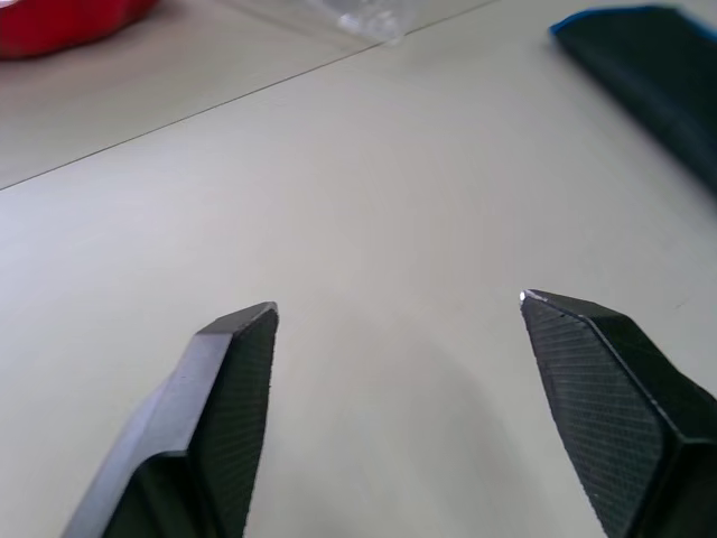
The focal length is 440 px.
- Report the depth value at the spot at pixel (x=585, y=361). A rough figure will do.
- Close to 75 mm.
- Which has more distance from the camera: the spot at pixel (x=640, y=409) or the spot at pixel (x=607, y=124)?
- The spot at pixel (x=607, y=124).
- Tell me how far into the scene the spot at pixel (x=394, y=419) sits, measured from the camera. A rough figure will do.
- 124 mm from the camera.
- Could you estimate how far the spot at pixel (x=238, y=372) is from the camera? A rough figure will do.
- Around 72 mm.
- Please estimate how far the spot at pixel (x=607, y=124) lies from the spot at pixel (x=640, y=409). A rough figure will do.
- Roughly 199 mm in a straight line.
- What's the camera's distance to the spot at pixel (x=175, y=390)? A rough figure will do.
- 65 mm from the camera.
